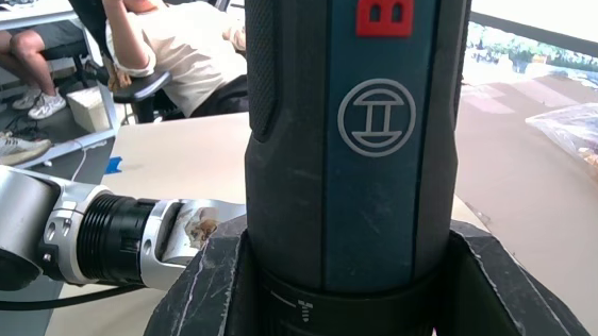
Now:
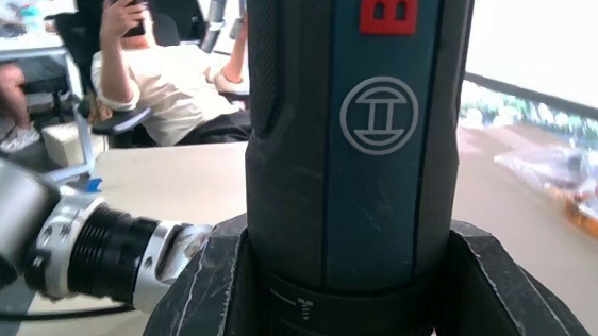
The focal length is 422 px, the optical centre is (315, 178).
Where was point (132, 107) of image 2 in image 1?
[150, 73]
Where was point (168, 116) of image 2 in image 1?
[187, 79]
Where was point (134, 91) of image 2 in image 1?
[150, 56]
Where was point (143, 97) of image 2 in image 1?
[159, 61]
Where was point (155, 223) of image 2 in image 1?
moved
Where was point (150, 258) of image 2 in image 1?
moved
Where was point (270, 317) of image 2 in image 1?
on the gripper
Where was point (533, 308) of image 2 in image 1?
on the gripper
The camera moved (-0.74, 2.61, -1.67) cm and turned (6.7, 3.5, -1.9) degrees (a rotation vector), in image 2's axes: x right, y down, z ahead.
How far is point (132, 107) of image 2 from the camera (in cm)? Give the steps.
In image 1: (150, 73)
Lens distortion: small
Corrected for the turn = (150, 73) rotated by (-6.7, -3.5, 1.9) degrees = (127, 116)
Parallax in y = 116 - 107 = 9 px, too small to triangulate
Depth ~ 126.9 cm
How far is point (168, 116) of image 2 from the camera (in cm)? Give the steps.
In image 1: (187, 79)
Lens distortion: small
Corrected for the turn = (187, 79) rotated by (-6.7, -3.5, 1.9) degrees = (164, 124)
Parallax in y = 124 - 116 = 8 px, too small to triangulate
Depth ~ 132.8 cm
